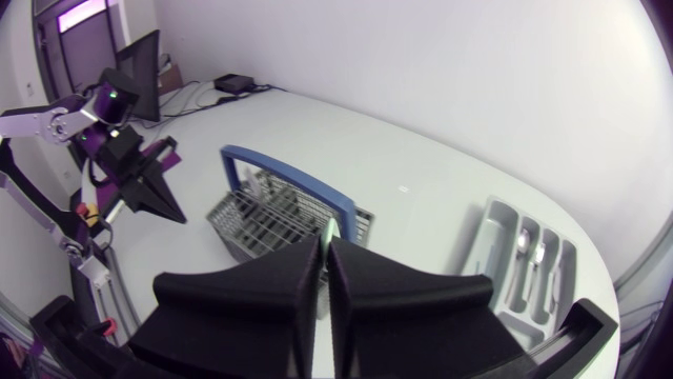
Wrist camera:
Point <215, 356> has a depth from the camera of 1.2 inches.
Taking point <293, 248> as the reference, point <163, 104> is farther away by 39.0 inches.
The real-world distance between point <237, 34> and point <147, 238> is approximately 42.3 inches.
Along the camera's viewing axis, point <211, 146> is 28.0 inches out.
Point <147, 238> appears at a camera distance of 17.2 inches.
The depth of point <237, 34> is 40.5 inches.
